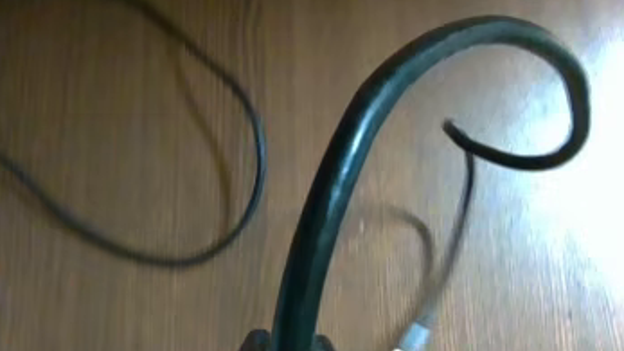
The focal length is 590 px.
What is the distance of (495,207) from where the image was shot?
0.401 meters

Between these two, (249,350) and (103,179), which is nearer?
(249,350)

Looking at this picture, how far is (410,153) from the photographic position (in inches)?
16.33

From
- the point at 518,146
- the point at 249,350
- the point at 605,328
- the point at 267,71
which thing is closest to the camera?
the point at 249,350

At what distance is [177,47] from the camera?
0.450m

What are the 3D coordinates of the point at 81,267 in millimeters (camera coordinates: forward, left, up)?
(408, 162, -64)

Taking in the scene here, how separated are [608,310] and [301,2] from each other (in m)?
0.306

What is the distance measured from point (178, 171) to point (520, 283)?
0.246 meters

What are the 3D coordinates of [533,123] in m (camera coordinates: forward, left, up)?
(0.416, -0.156, 0.037)

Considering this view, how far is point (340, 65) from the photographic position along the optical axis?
0.437 m

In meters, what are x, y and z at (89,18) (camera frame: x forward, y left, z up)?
(0.462, 0.181, 0.127)

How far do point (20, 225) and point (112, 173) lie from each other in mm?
75

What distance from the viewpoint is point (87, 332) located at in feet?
1.297

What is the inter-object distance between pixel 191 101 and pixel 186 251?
0.368 feet

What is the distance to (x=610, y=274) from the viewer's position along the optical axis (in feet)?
1.264

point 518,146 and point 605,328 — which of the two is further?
point 518,146

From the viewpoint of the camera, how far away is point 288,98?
432mm

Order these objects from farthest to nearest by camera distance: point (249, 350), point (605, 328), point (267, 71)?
point (267, 71), point (605, 328), point (249, 350)

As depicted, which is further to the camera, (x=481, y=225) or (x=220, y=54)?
(x=220, y=54)

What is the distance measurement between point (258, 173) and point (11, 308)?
195mm

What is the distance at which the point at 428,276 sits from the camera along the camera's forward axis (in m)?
0.392

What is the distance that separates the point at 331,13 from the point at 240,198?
6.33 inches

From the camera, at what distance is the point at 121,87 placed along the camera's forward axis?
44.3 cm
